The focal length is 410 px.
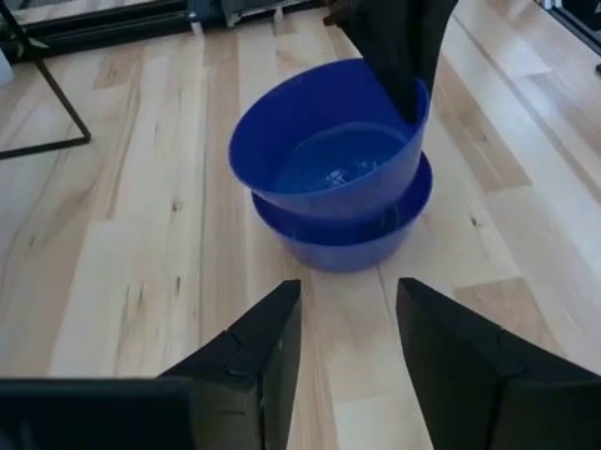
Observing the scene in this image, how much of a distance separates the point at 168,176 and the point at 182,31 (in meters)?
0.28

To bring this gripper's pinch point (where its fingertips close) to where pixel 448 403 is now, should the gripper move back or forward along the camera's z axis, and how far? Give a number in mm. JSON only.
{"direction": "back", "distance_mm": 34}

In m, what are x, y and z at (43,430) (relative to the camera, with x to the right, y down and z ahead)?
(-0.023, 0.019, 0.037)

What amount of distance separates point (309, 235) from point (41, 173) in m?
0.29

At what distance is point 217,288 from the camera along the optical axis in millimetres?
285

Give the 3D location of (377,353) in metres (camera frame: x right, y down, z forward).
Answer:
(0.046, 0.077, 0.241)

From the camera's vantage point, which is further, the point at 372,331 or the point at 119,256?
the point at 119,256

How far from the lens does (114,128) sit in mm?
422

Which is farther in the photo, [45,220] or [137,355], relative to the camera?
[45,220]

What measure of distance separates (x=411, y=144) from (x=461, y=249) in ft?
0.35

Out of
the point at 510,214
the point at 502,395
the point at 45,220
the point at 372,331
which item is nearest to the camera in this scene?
the point at 502,395

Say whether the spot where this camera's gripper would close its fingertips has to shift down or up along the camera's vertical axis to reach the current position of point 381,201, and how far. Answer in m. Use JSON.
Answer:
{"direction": "up", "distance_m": 0.033}

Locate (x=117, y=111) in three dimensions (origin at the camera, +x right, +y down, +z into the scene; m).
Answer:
(-0.196, -0.121, 0.440)

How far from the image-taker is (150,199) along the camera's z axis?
0.35 m

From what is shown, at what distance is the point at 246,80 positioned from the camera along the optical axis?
0.45 meters

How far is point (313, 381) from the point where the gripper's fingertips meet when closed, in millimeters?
146

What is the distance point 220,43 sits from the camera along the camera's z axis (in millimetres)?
509

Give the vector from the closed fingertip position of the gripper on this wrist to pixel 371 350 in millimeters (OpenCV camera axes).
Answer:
(29, 56, 134)

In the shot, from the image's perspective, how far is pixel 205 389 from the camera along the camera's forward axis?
0.04 metres

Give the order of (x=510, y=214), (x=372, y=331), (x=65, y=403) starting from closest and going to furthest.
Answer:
1. (x=65, y=403)
2. (x=372, y=331)
3. (x=510, y=214)

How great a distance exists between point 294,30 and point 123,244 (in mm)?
344

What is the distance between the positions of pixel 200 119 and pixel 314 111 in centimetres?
18.2

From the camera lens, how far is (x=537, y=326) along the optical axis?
0.23 meters

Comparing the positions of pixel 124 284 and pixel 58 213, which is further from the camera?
pixel 58 213

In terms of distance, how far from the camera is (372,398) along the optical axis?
0.738ft

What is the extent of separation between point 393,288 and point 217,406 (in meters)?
0.23

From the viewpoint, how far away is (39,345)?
0.897 feet
